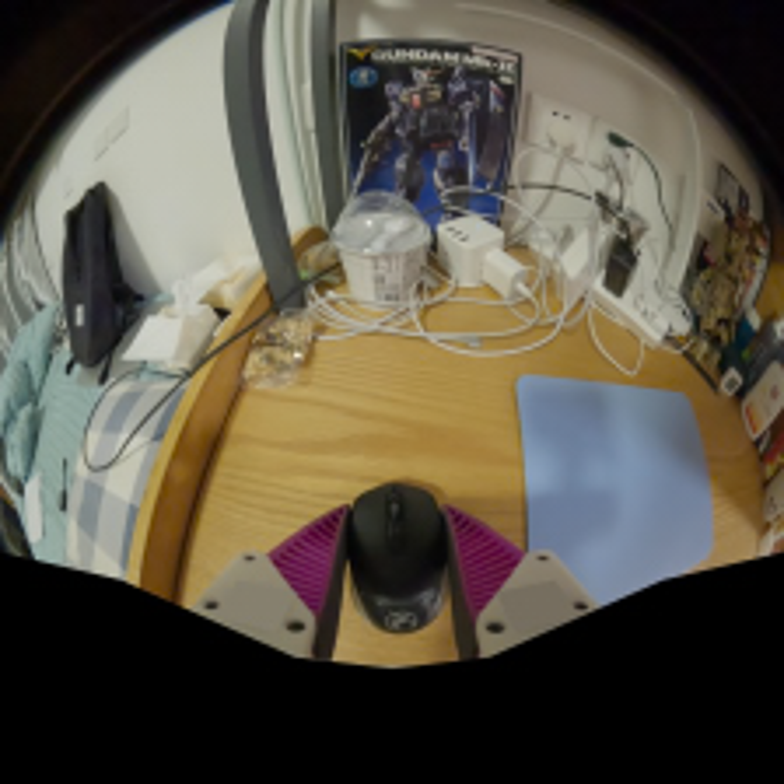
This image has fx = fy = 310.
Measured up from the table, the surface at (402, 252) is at 7.2 cm.
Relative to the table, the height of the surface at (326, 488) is 0.0 cm.
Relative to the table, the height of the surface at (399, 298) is 1.8 cm.
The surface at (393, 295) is 2.3 cm above the table.
